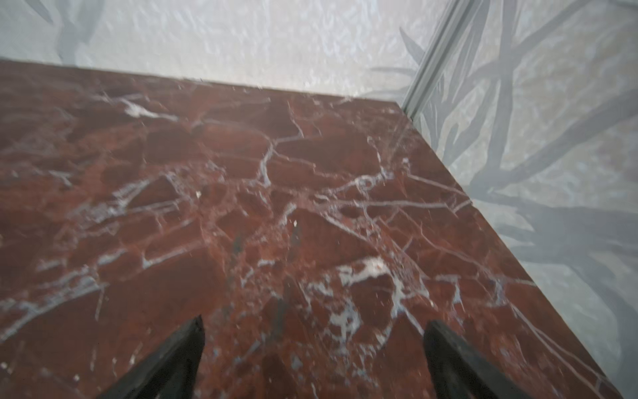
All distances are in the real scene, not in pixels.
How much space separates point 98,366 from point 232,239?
0.11m

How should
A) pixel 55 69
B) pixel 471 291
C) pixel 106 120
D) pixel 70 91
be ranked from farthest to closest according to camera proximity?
pixel 55 69, pixel 70 91, pixel 106 120, pixel 471 291

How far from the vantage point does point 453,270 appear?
227mm

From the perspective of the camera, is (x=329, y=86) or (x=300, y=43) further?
(x=329, y=86)

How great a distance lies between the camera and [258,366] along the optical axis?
15.1cm

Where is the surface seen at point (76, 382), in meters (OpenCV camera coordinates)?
(-0.136, 0.099, 0.130)

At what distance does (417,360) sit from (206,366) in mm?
152

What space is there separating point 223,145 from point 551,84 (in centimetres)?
40.4

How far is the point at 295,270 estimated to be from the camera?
0.20 meters

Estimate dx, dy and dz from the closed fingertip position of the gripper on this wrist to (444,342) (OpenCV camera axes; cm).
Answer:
(4.8, -0.4, -1.6)

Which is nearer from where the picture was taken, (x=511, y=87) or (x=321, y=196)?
(x=321, y=196)

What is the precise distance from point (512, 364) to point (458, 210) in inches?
6.12

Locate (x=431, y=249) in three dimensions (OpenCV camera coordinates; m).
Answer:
(0.129, 0.048, 0.240)

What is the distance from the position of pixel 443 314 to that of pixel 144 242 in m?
0.26

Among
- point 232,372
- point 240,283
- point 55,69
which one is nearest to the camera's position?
point 232,372

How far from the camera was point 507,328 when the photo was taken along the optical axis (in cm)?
19.9

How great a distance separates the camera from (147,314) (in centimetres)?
15.7

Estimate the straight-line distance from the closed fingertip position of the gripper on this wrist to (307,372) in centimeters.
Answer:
8.3

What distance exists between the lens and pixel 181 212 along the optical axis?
21.3cm

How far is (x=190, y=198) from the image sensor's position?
0.22 m

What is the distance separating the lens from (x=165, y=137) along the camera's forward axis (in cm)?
27.3

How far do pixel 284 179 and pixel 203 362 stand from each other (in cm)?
17.4

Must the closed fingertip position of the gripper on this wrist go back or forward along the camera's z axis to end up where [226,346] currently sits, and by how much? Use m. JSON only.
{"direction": "forward", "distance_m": 0.060}

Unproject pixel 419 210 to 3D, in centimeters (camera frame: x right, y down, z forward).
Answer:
(13.3, 1.1, 27.4)

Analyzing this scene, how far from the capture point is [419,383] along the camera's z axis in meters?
0.16

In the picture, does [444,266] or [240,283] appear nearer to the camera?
[240,283]

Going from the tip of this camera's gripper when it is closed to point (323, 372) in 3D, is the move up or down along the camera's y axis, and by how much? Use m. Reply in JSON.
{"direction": "down", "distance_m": 0.060}
